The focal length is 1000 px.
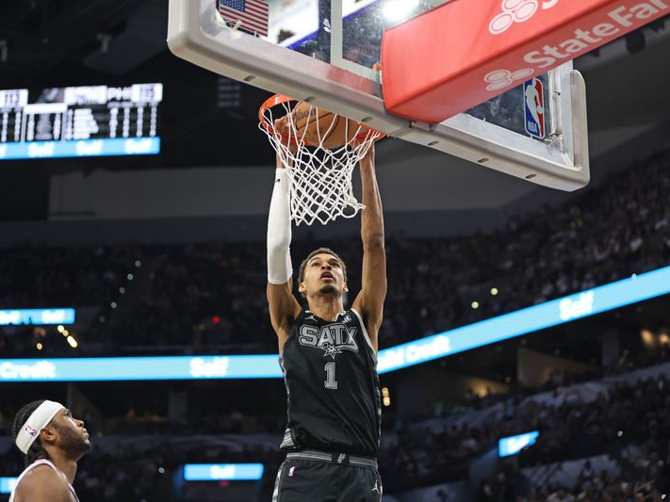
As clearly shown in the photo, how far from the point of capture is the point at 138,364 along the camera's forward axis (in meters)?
17.5

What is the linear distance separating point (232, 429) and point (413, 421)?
311 cm

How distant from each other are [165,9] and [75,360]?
20.9 feet

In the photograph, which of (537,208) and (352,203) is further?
(537,208)

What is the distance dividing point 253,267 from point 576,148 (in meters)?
15.4

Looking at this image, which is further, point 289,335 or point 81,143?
point 81,143

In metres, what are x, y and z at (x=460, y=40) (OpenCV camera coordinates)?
(0.49, -0.83, 3.93)

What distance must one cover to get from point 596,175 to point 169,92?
25.9ft

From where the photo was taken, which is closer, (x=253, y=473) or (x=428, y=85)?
(x=428, y=85)

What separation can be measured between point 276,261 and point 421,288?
14.4 m

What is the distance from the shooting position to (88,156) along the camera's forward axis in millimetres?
13605

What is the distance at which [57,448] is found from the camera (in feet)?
13.2

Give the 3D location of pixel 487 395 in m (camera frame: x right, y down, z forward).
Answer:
(2.53, 2.39, 16.56)

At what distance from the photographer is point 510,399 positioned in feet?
51.8

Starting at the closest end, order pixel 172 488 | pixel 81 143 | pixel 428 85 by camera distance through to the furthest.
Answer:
1. pixel 428 85
2. pixel 81 143
3. pixel 172 488

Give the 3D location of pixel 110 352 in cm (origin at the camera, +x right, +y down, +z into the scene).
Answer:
(-397, 180, 1760)

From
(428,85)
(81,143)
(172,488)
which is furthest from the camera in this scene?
(172,488)

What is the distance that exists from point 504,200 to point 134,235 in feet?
24.9

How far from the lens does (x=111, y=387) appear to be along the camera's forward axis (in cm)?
1903

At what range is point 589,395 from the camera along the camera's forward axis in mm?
14442

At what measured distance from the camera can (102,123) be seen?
44.9 ft

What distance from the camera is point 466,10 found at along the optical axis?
3.94 metres

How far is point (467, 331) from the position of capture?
655 inches
